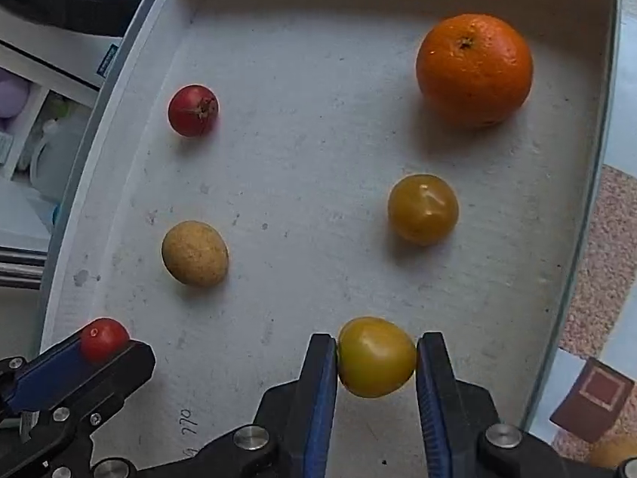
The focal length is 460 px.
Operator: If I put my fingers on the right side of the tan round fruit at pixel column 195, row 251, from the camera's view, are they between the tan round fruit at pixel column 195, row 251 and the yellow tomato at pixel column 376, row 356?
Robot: Yes
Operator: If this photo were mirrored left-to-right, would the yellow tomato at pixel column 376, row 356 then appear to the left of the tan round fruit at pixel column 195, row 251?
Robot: Yes
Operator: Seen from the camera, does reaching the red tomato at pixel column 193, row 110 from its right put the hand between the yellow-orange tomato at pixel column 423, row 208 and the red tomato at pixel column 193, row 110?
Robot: Yes
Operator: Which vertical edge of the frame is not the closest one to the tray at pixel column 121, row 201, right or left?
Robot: Right
